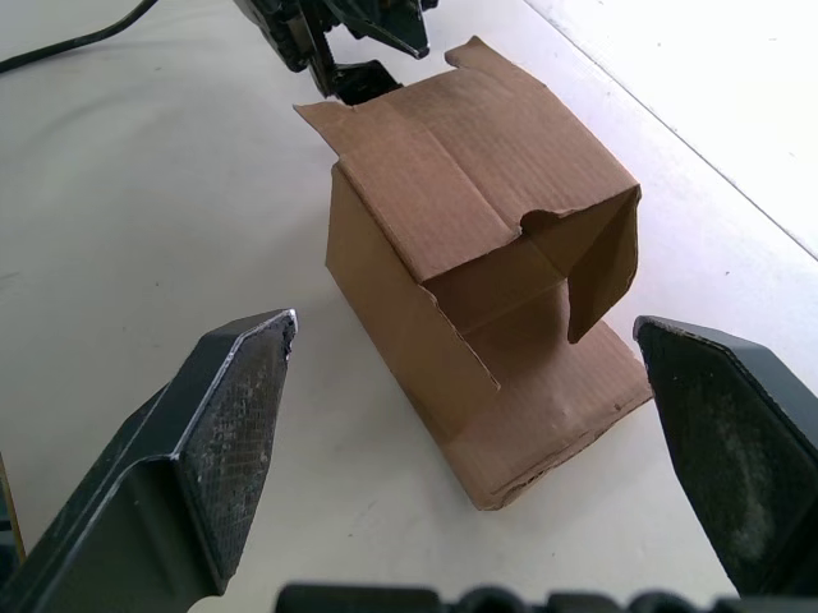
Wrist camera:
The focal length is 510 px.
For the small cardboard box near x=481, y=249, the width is 12.0 cm.
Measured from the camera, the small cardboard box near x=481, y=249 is 17.0 cm away.
